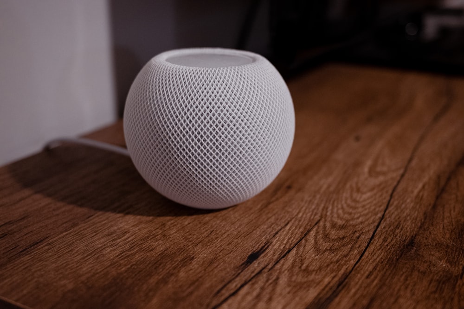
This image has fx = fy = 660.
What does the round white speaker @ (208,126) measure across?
Around 3.8 inches

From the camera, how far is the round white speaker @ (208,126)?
Around 14.4 inches

